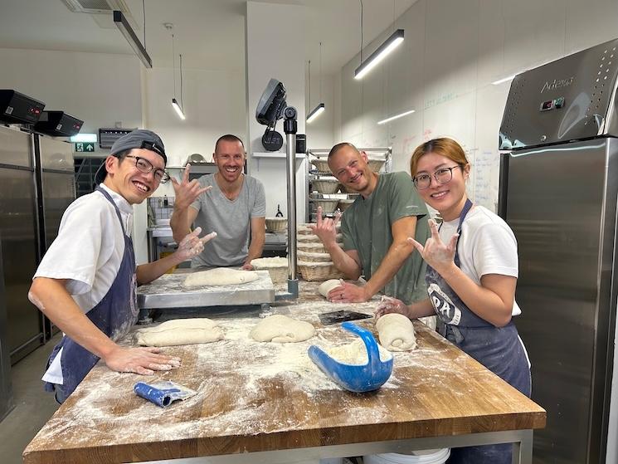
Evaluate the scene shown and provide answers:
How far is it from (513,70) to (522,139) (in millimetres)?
1141

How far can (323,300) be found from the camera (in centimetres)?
201

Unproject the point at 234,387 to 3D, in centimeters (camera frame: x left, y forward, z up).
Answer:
(21, 114, -43)

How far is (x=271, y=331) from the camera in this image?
148 cm

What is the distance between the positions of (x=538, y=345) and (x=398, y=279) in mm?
813

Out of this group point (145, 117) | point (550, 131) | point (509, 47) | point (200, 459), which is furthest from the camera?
point (145, 117)

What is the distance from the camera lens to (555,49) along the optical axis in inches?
109

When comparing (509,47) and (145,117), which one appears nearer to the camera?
(509,47)

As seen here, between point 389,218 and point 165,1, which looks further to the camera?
point 165,1

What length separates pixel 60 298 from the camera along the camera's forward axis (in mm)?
1210

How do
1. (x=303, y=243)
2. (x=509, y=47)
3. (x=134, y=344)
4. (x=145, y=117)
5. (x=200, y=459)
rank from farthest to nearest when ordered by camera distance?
(x=145, y=117), (x=509, y=47), (x=303, y=243), (x=134, y=344), (x=200, y=459)

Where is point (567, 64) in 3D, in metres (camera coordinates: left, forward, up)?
(-1.31, 2.09, 0.85)

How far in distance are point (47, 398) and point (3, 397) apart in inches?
12.4

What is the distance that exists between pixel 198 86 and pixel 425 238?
251 inches

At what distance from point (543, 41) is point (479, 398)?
109 inches

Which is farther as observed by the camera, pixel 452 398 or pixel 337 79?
pixel 337 79

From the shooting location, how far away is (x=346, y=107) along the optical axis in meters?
7.64

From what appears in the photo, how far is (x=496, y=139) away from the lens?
3324mm

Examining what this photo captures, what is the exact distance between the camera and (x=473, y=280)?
1426mm

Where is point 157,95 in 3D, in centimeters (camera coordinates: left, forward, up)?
(264, 720, 237)

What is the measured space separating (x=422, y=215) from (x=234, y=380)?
1.34 m

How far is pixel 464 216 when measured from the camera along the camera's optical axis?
1.47 m

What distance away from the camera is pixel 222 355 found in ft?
4.50
